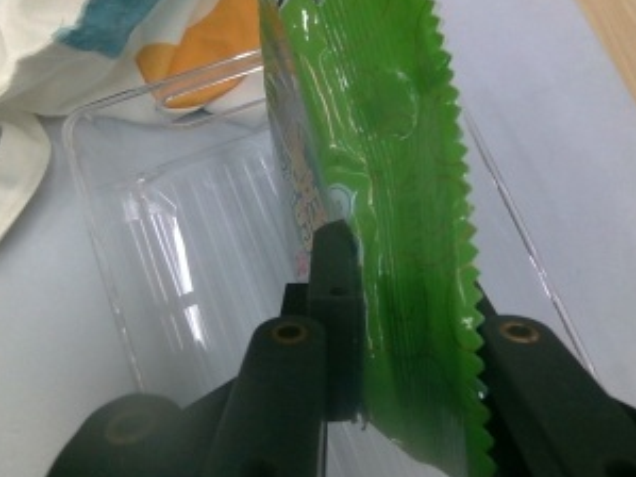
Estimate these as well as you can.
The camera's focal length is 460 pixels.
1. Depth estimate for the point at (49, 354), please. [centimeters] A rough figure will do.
About 24 centimeters.
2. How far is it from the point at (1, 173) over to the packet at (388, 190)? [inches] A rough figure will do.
About 9 inches.
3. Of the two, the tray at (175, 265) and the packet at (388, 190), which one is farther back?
The tray.
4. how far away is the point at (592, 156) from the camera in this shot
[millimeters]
About 271 millimeters.
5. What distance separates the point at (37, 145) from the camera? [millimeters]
About 248 millimeters.
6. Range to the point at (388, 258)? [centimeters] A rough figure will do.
About 9 centimeters.
